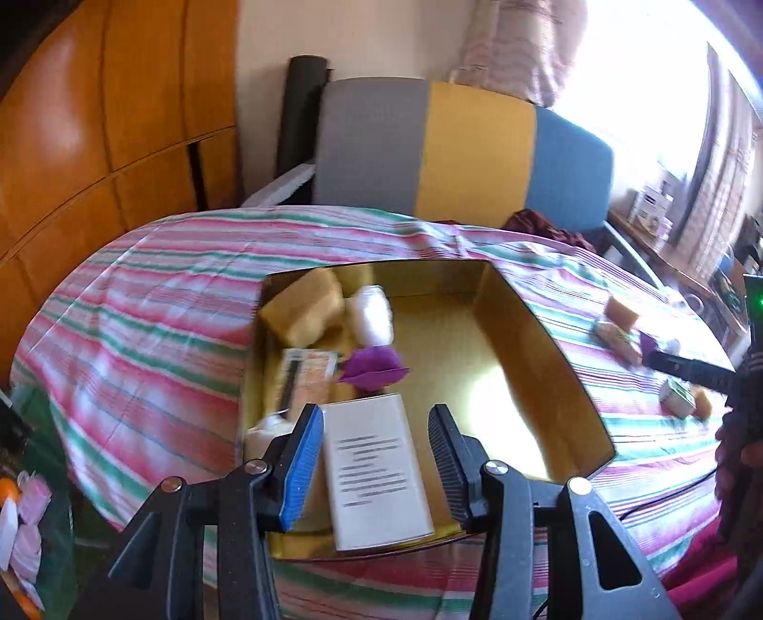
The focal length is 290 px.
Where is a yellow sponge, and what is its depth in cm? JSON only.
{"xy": [300, 313], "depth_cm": 27.2}
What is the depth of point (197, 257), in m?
0.427
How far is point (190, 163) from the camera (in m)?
0.830
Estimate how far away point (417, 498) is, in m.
0.143
